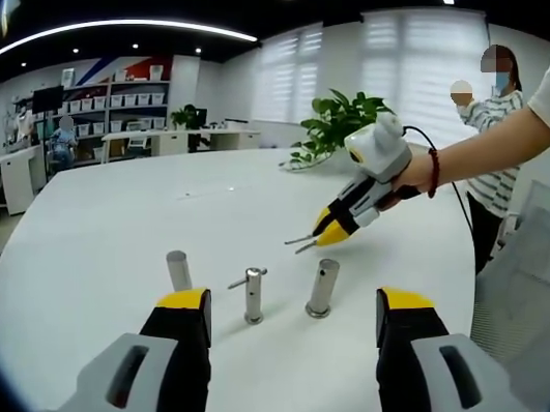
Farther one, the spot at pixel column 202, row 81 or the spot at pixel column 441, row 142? The spot at pixel column 202, row 81.
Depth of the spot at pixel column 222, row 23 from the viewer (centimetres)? About 317 cm.
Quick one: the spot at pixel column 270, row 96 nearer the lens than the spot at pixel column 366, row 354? No.
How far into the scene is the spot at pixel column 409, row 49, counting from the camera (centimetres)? About 172 cm.
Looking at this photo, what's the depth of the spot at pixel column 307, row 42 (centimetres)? About 286 cm.
